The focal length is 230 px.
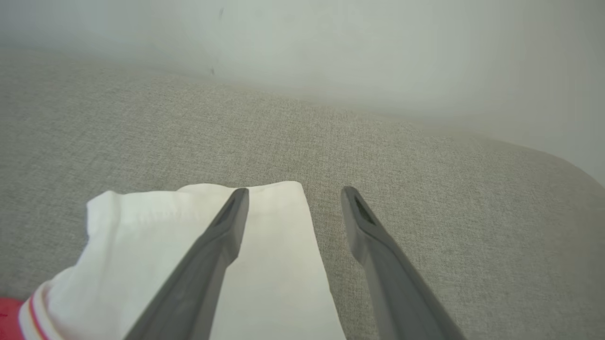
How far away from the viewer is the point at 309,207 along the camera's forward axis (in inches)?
6.30

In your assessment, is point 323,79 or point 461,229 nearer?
point 461,229

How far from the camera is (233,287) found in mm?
128

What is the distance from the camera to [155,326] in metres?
0.055

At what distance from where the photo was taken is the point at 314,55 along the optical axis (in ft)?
0.982

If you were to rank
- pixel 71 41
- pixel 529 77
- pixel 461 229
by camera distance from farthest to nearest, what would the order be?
pixel 71 41 → pixel 529 77 → pixel 461 229

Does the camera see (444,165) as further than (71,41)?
No

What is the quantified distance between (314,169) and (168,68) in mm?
320

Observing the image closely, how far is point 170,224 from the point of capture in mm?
148

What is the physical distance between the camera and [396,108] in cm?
34.4

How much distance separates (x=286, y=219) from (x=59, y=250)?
0.437ft

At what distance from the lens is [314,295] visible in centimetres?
12.9

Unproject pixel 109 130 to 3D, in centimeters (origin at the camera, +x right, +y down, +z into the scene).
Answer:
(-15.4, -4.5, 17.9)

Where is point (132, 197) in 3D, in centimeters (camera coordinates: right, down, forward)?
(-11.5, 0.7, 15.3)

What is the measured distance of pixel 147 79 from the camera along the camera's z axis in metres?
0.222

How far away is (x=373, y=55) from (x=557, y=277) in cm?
28.4

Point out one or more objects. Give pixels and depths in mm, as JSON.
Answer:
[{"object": "pale wall", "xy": [331, 43], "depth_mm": 285}]

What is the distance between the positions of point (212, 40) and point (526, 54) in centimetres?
38.8
